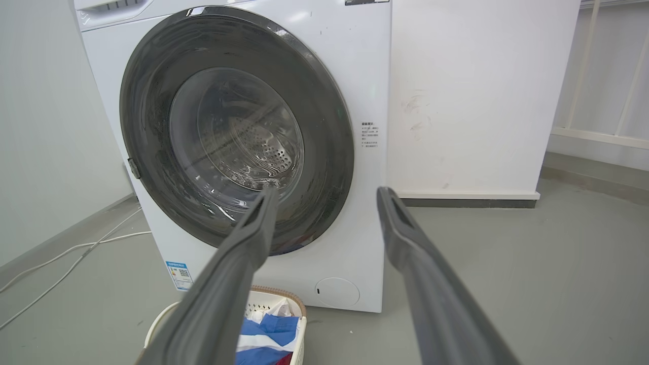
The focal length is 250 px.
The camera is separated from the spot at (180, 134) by 56 centimetres.
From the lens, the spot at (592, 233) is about 86 centimetres away.
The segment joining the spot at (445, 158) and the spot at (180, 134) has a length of 96 centimetres.
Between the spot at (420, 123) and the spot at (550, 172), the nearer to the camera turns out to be the spot at (420, 123).
